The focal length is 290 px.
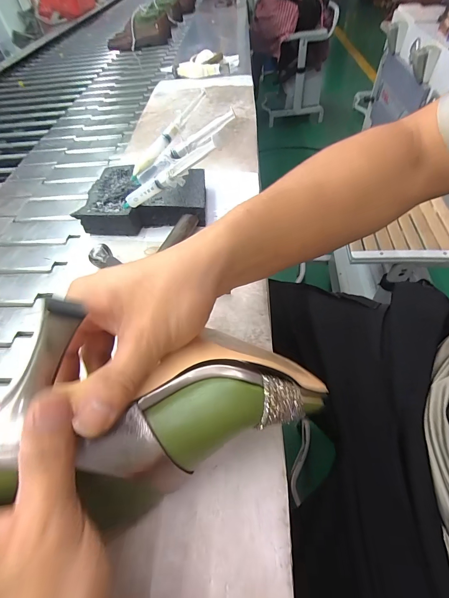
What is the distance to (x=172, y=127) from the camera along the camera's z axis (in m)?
0.426

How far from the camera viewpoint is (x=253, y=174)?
482 millimetres

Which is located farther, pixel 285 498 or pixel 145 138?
pixel 145 138

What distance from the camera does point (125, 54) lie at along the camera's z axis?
124.4cm

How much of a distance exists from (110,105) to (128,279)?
0.957 metres

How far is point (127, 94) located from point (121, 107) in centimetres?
11.4

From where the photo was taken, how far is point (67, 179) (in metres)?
0.626

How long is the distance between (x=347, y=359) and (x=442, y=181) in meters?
0.302

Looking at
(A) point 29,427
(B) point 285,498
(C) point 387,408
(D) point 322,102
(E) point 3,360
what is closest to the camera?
(A) point 29,427

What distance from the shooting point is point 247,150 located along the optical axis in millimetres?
530

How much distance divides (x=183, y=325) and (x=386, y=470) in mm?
417

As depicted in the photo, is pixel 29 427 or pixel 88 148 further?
pixel 88 148

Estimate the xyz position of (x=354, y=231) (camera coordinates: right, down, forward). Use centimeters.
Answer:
(12.7, -6.6, 28.6)

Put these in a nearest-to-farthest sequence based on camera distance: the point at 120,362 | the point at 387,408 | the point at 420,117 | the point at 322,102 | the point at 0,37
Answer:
the point at 120,362
the point at 420,117
the point at 387,408
the point at 0,37
the point at 322,102

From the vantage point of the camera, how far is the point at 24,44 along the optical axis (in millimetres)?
1463

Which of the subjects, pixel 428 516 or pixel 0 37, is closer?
pixel 428 516

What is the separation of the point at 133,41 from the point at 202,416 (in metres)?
1.657

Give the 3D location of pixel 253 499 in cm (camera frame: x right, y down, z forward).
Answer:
(2.1, 14.7, 21.5)

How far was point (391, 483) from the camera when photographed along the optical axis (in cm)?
40.8

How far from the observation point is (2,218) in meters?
0.548

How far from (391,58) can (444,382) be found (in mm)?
1728

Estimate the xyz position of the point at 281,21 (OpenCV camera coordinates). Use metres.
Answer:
(0.354, -1.716, 1.810)

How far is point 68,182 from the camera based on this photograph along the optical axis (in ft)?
2.025
